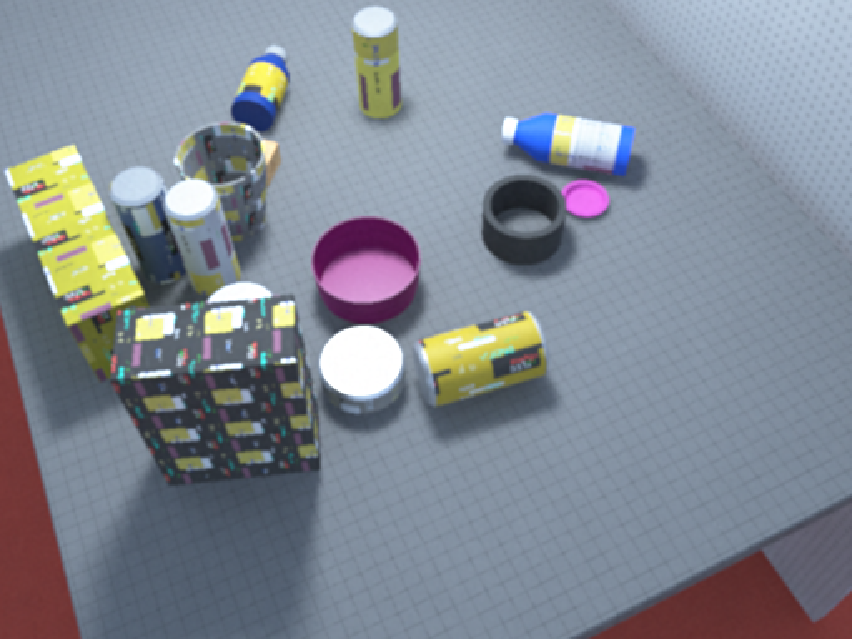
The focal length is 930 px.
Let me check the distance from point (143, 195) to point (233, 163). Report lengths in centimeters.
16 cm
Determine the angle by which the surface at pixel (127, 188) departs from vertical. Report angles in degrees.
90 degrees
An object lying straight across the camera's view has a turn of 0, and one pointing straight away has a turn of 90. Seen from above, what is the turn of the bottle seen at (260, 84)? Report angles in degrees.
80 degrees
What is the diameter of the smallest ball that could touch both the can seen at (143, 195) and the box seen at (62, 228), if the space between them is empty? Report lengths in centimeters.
1 cm
